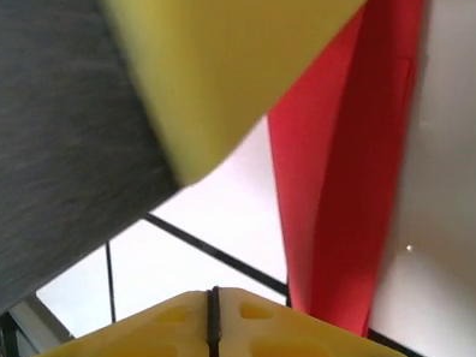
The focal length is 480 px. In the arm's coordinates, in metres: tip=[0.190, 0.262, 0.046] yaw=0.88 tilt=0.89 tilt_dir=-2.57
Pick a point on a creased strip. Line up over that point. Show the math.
Creased strip: at (361, 147)
Where the gripper would land: (321, 260)
Error right in the image ≈ 0.008 m
Error up in the image ≈ 0.029 m
Image right, in the arm's axes = (cos(yaw), sin(yaw)) = (cos(0.88), sin(0.88)) = (0.637, 0.771)
Image up, in the arm's axes = (-sin(yaw), cos(yaw)) = (-0.771, 0.637)
Move = error right × image right + error up × image up = 0.008 × (0.637, 0.771) + 0.029 × (-0.771, 0.637) = (-0.017, 0.025) m
New position = tip + move = (0.190, 0.262) + (-0.017, 0.025) = (0.173, 0.287) m
Length of the move = √((-0.017)² + 0.025²) = 0.030 m
Lined up before moving (within 0.02 m)? 0.030 ≥ 0.02, so no
